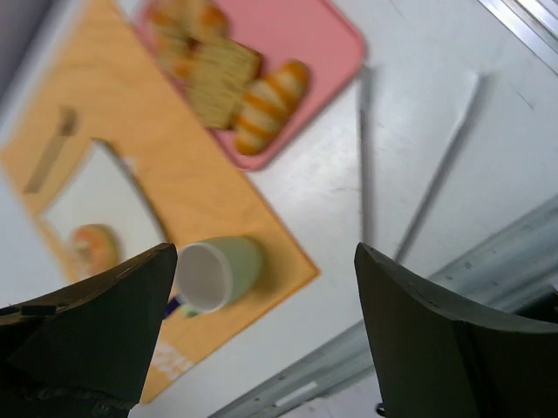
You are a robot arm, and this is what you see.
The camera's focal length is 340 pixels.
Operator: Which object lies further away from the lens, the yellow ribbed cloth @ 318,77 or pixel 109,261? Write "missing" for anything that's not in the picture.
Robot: missing
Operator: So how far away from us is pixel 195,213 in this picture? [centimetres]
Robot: 50.2 cm
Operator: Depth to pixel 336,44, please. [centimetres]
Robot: 39.6 cm
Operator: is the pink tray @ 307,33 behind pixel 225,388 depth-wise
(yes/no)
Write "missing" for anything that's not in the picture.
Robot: no
